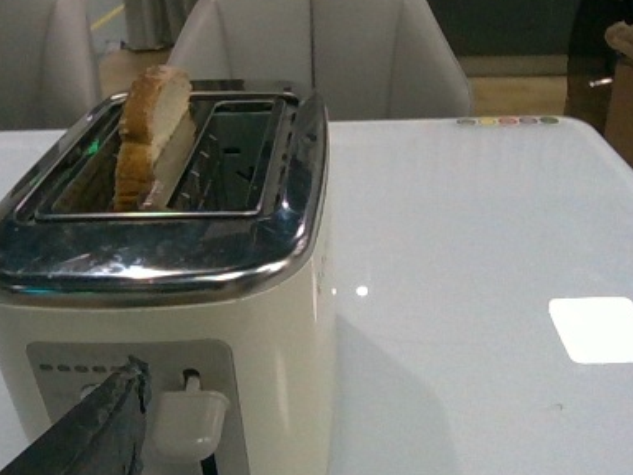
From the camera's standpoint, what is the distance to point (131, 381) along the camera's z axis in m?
0.096

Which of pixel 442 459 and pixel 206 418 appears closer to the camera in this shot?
pixel 206 418

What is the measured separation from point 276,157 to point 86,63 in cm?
76.5

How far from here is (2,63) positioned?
3.439 ft

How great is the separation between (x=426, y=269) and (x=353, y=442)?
20.2cm

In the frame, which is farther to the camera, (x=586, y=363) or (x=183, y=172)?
(x=586, y=363)

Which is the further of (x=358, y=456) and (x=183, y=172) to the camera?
(x=358, y=456)

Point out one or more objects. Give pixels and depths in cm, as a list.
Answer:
- toaster (164, 314): 25.6 cm
- bread (150, 132): 33.0 cm
- lever (192, 419): 25.7 cm

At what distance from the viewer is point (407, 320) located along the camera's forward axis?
521mm

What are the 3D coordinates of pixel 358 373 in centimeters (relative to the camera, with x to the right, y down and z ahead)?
(3.0, 9.7, 47.3)

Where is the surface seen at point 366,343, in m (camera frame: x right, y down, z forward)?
(0.038, 0.080, 0.500)

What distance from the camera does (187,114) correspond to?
0.400 metres

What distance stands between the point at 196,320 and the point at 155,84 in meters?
0.143

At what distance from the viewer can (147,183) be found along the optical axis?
32.6cm

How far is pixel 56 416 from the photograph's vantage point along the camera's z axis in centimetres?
28.9

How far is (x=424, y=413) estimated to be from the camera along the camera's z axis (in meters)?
0.439

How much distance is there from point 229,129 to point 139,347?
0.645 feet

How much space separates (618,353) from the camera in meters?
0.479
